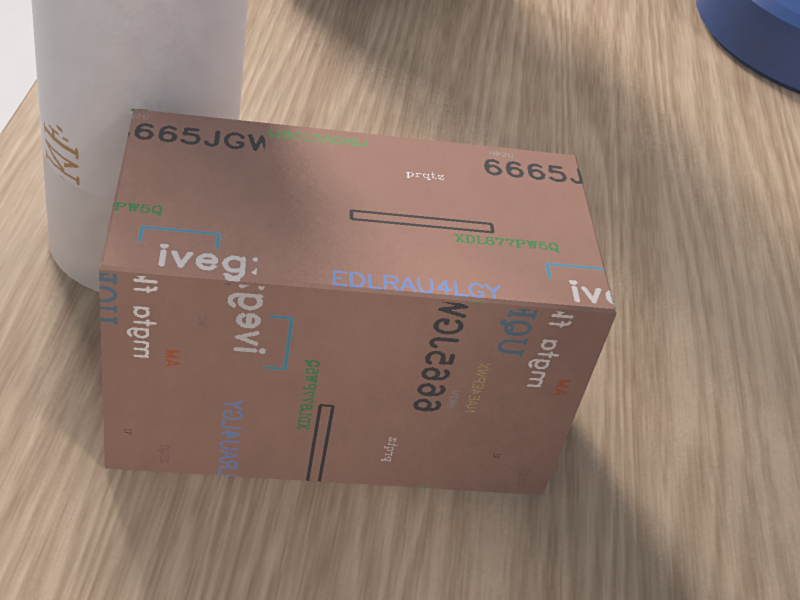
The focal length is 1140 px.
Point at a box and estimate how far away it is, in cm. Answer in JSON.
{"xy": [345, 306], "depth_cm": 27.6}
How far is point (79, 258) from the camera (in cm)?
35.9
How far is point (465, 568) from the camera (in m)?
0.312
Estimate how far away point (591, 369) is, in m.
0.296
